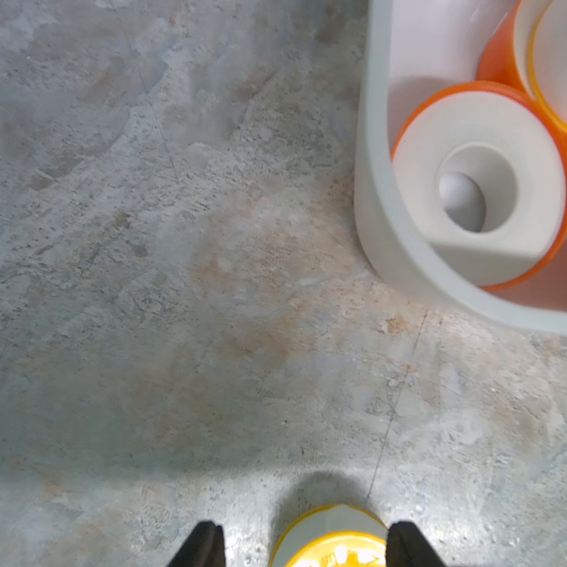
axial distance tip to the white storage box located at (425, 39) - 0.136 m
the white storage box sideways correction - right: 0.053 m
